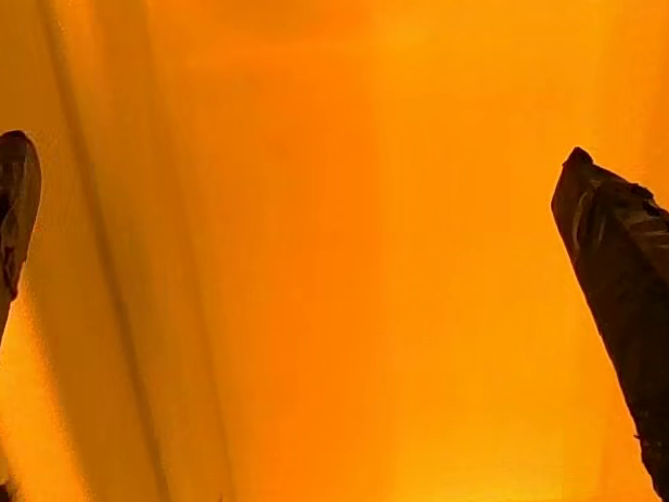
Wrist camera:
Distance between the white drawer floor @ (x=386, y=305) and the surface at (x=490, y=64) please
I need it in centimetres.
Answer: around 10.2 centimetres
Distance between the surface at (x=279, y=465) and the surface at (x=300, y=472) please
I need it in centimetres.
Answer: around 1.1 centimetres
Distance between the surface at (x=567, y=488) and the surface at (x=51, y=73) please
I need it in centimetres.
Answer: around 29.3 centimetres
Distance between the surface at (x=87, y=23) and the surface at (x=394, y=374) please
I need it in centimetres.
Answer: around 19.2 centimetres
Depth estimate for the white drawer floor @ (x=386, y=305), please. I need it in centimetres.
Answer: around 28.9 centimetres
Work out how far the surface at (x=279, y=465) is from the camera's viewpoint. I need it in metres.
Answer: around 0.323 metres
